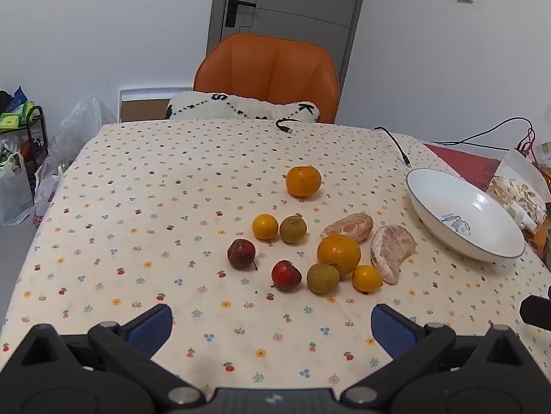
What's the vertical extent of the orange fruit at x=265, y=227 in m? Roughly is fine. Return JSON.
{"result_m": 0.02}

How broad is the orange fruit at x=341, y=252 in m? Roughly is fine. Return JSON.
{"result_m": 0.04}

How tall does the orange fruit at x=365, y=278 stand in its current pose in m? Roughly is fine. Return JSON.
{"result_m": 0.02}

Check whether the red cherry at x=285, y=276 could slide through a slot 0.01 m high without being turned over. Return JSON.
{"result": false}

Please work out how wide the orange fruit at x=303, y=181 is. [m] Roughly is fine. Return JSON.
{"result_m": 0.04}

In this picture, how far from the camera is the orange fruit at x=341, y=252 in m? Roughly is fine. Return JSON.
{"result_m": 0.26}

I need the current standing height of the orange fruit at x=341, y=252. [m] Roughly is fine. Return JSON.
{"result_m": 0.03}

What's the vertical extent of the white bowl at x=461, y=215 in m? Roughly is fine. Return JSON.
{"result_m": 0.04}

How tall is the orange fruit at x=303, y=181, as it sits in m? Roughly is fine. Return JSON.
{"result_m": 0.04}

